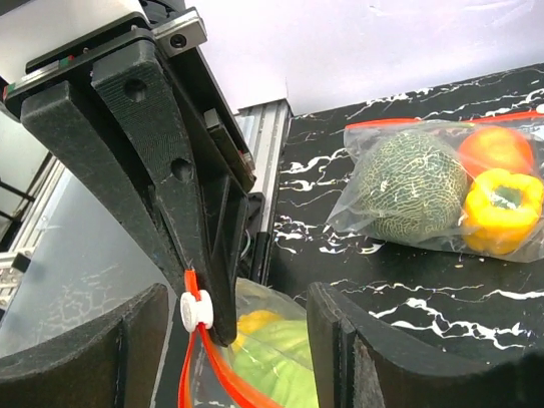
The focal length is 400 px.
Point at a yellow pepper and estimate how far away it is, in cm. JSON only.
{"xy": [504, 200], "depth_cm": 36.3}
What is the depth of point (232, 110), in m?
0.752
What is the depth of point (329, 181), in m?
0.574
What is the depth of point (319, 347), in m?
0.125
